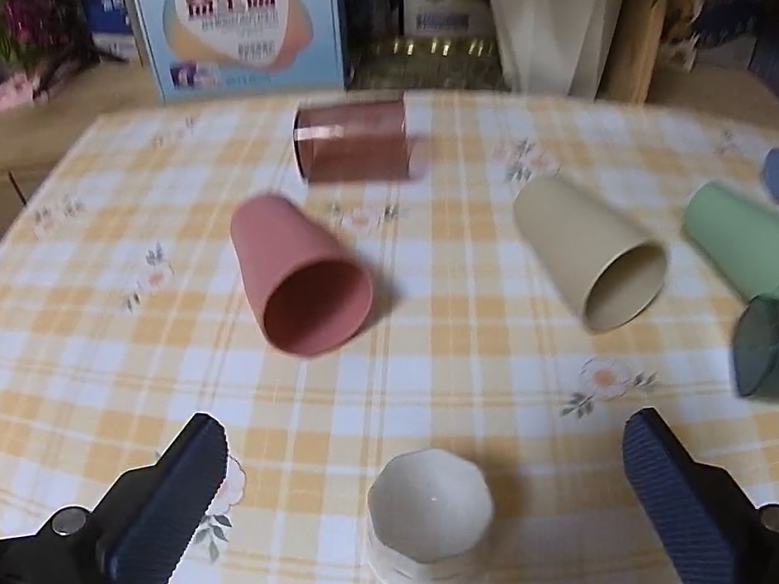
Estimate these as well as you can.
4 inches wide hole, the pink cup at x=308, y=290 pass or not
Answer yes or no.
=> yes
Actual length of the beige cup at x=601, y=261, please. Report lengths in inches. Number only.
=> 4.7
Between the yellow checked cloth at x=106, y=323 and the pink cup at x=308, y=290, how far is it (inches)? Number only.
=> 6.3
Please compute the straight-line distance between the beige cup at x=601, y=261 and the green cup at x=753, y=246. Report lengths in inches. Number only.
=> 5.4
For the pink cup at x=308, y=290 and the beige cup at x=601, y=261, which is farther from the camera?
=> pink cup
